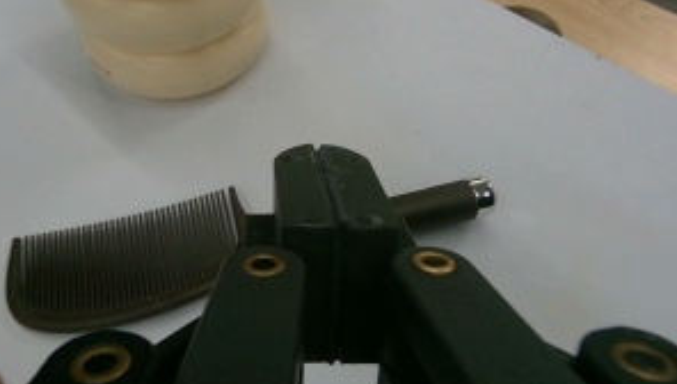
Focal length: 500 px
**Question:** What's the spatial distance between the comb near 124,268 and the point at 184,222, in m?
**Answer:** 0.03 m.

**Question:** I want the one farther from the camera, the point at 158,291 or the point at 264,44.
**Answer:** The point at 264,44.

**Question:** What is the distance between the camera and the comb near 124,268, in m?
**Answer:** 0.21 m.

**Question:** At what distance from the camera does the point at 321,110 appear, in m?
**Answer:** 0.27 m.

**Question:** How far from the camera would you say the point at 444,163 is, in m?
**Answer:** 0.26 m.

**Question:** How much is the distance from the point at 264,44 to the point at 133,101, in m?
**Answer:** 0.08 m.

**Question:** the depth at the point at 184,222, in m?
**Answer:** 0.23 m.

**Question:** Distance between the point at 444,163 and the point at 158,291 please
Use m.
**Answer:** 0.15 m.

